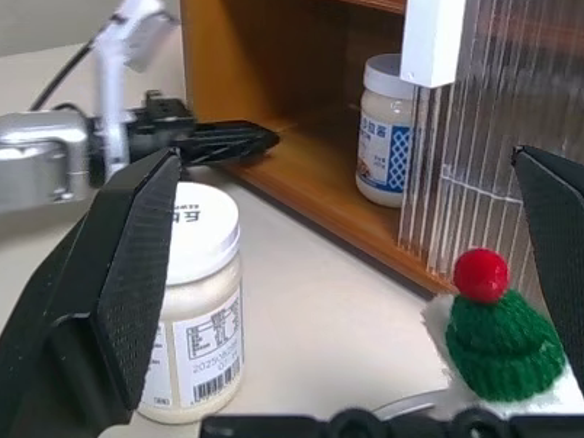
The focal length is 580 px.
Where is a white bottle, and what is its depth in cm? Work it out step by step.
Position in the image: (198, 356)
Endpoints: (185, 422), (225, 193)
Size in the image = √((225 − 185)² + (422 − 193)²) = 232 px
Actual size ≈ 10.0 cm
Depth = focal length × actual size / size in the image = 580 × 10.0 / 232 = 25.0 cm
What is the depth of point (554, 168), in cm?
9.7
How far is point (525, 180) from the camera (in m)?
0.108
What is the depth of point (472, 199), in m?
0.279
